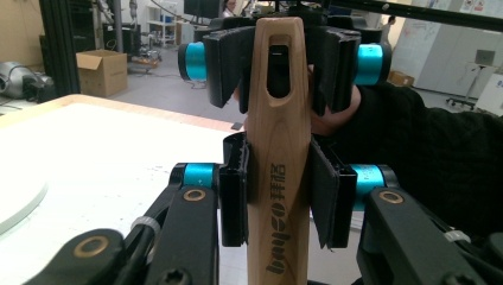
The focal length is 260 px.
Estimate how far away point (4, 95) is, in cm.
195.6
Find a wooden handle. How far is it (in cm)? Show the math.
Position in the image: (278, 131)
Edge pixels: (252, 151), (307, 151)
Apparent size = 307 − 252 = 55 px
True size ≈ 1.8 cm
Distance = focal length × true size / apparent size = 260 × 1.8 / 55 = 8.5 cm
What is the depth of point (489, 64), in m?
3.370
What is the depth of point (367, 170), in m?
0.076
